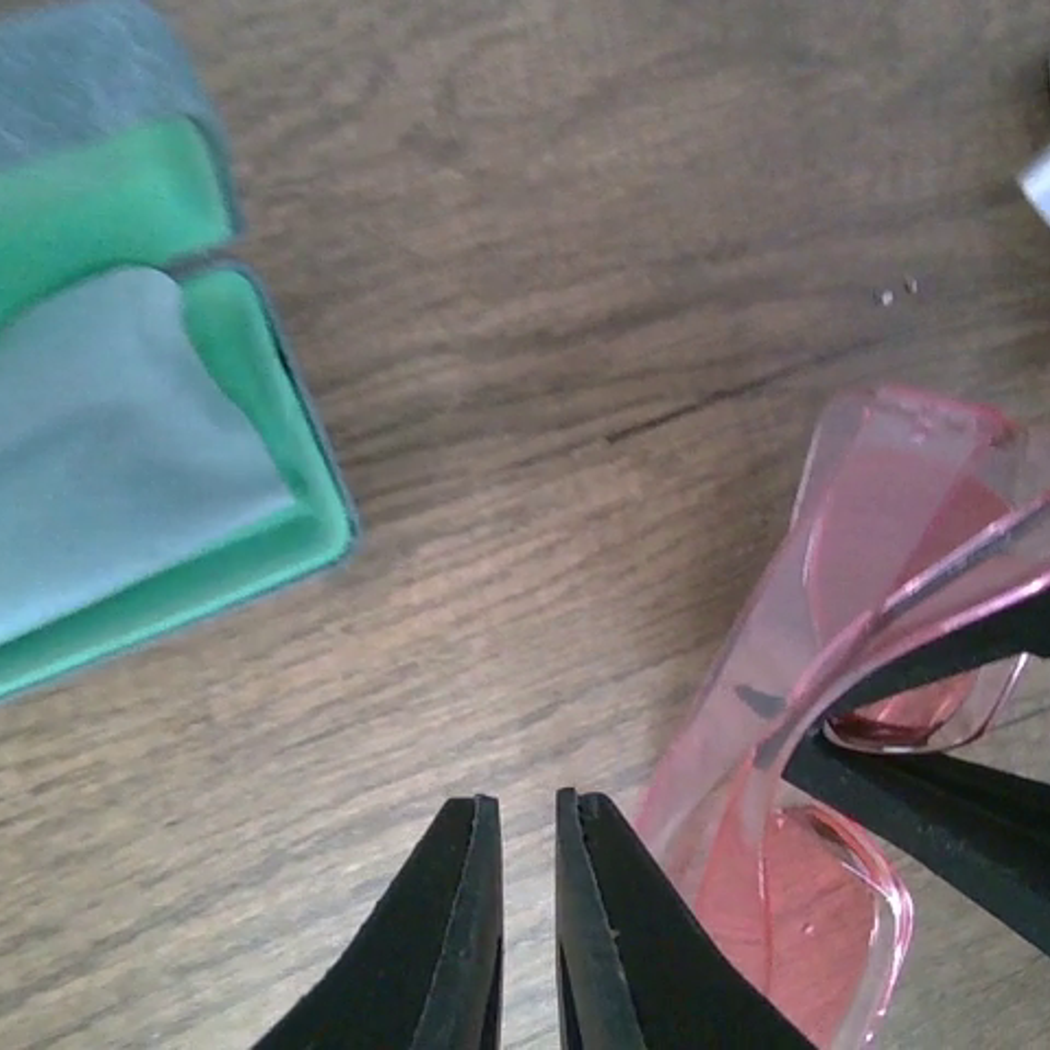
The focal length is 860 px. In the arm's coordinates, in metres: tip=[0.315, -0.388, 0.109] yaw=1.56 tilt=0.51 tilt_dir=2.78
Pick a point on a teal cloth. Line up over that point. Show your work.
Teal cloth: pixel (82, 460)
Going straight down, the gripper lands at: (444, 706)
Offset right in the image ≈ -0.074 m
Offset up in the image ≈ 0.053 m
Image right, in the arm's axes = (cos(yaw), sin(yaw)) = (cos(1.56), sin(1.56)) = (0.011, 1.000)
Image up, in the arm's axes = (-sin(yaw), cos(yaw)) = (-1.000, 0.011)
Move = offset right * image right + offset up * image up = -0.074 * (0.011, 1.000) + 0.053 * (-1.000, 0.011) = (-0.054, -0.073) m
New position = tip + move = (0.315, -0.388) + (-0.054, -0.073) = (0.261, -0.461) m
Length of the move = sqrt((-0.054)^2 + (-0.073)^2) = 0.091 m
Already lined up (within 0.02 m)? 0.091 >= 0.02, so no
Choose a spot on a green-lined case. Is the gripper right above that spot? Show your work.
Green-lined case: pixel (3, 162)
Going straight down, the gripper lands at: (444, 706)
Offset right in the image ≈ -0.061 m
Offset up in the image ≈ 0.079 m
Image right, in the arm's axes = (cos(yaw), sin(yaw)) = (cos(1.56), sin(1.56)) = (0.011, 1.000)
Image up, in the arm's axes = (-sin(yaw), cos(yaw)) = (-1.000, 0.011)
Move = offset right * image right + offset up * image up = -0.061 * (0.011, 1.000) + 0.079 * (-1.000, 0.011) = (-0.080, -0.060) m
New position = tip + move = (0.315, -0.388) + (-0.080, -0.060) = (0.235, -0.448) m
Length of the move = sqrt((-0.080)^2 + (-0.060)^2) = 0.100 m
Lined up (within 0.02 m)? 0.100 >= 0.02, so no
